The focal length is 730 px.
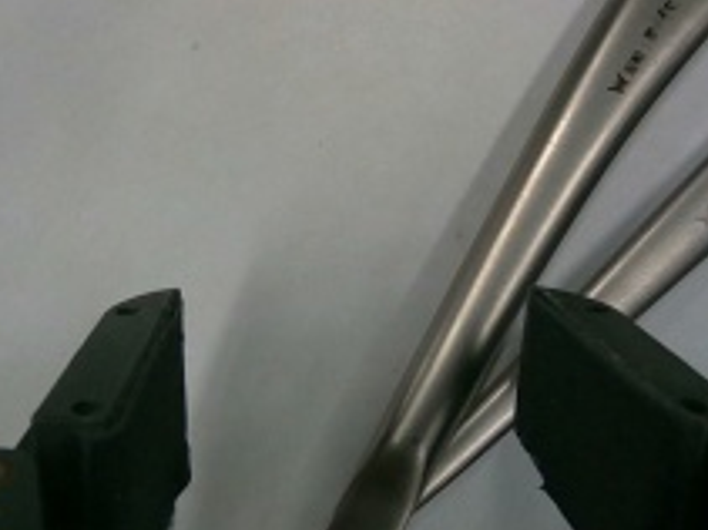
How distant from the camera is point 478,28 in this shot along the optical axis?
13.0cm

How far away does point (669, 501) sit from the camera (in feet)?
0.238

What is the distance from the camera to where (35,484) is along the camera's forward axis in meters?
0.062

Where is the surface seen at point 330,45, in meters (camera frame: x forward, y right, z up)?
(0.128, -0.004, 0.038)

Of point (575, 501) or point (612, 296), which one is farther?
point (612, 296)

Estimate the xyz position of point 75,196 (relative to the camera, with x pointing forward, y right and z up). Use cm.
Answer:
(12.4, -4.9, 1.2)

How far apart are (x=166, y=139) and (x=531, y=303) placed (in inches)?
2.67

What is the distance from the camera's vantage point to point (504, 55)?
5.13 inches

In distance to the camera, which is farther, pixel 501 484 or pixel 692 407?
pixel 501 484

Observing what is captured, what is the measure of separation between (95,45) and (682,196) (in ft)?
0.345

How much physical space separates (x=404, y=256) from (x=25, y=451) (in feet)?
0.250

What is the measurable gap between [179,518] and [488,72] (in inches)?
3.72

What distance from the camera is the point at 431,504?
0.127m

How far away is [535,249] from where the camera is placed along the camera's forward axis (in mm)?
127

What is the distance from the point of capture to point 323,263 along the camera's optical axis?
0.127 meters

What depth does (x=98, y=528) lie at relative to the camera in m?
0.065

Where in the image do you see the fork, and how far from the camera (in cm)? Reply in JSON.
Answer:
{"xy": [521, 206], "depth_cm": 12.7}

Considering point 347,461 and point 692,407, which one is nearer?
point 692,407
